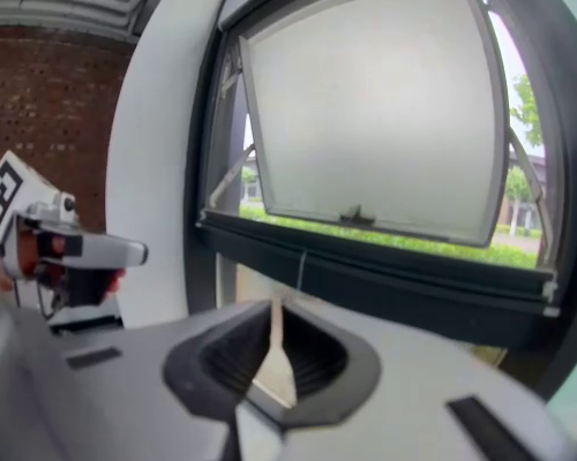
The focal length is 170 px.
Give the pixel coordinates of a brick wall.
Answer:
[28, 99]

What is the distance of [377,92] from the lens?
0.38 meters

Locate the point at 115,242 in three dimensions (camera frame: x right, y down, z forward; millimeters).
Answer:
(-133, 12, 99)

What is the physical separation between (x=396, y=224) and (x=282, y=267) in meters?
0.39

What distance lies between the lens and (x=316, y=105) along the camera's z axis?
1.596 feet

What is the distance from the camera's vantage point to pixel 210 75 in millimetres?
446

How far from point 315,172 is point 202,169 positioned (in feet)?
1.29

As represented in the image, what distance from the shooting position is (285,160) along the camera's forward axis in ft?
2.15

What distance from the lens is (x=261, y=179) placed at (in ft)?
2.31

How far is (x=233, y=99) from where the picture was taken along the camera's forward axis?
21.77 inches

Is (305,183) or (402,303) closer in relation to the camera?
(402,303)

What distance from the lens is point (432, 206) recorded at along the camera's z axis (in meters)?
0.43

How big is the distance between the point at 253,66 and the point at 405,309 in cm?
89.6

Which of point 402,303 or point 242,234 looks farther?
point 242,234

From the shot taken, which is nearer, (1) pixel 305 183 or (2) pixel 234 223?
(2) pixel 234 223

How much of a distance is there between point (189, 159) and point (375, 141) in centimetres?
59.2

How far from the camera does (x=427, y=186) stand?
0.41m

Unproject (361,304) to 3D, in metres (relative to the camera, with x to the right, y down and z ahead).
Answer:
(0.123, 0.126, 0.274)
